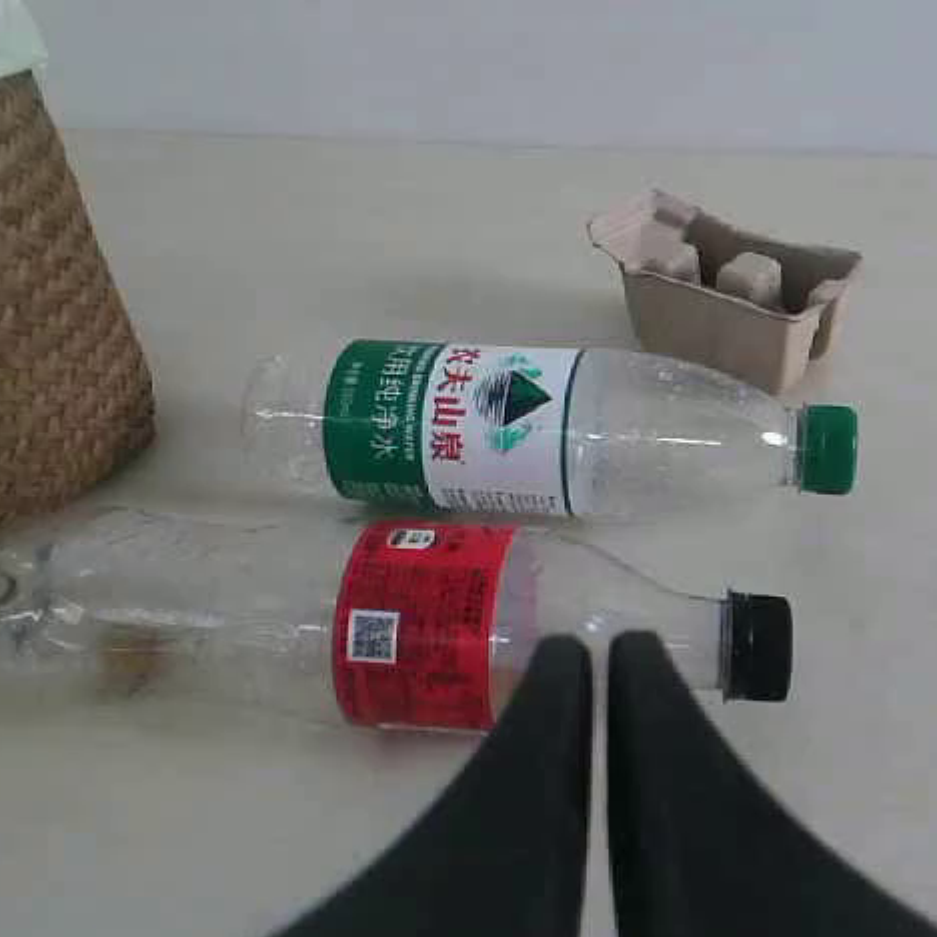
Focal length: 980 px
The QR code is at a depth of 28.0 cm.
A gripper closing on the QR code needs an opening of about 1.5 cm.
